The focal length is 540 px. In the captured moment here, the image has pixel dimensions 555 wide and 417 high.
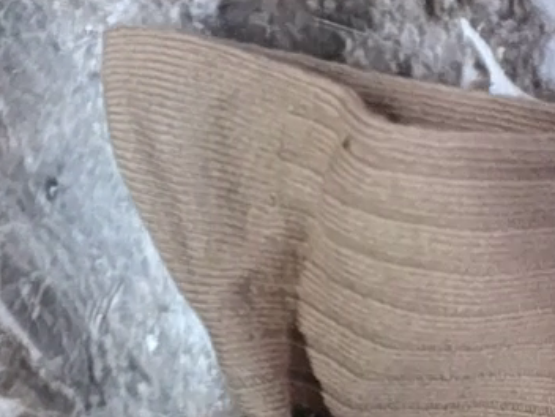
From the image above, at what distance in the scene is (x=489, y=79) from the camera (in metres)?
0.08

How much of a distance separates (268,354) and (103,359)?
34 mm

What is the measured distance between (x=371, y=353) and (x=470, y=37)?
0.177 ft

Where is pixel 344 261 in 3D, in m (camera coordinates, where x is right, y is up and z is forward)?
(0.010, -0.008, 0.083)

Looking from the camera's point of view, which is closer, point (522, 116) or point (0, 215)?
point (522, 116)

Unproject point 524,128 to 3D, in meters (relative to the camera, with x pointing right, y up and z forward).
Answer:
(0.039, 0.013, 0.079)

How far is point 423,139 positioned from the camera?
8.0 cm

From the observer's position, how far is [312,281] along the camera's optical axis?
8.6 centimetres

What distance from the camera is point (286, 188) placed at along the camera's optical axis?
8.5 centimetres

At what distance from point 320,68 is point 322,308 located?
0.04m

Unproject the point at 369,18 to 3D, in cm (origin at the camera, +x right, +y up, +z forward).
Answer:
(1.5, 3.2, 8.5)

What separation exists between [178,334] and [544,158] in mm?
69

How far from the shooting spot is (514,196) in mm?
78

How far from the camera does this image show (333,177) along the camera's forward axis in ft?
0.27

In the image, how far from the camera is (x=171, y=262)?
9.0cm

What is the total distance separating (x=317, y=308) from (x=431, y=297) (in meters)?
0.02

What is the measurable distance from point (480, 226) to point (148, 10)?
67 mm

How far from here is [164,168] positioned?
8.9cm

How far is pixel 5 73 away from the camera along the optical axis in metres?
0.10
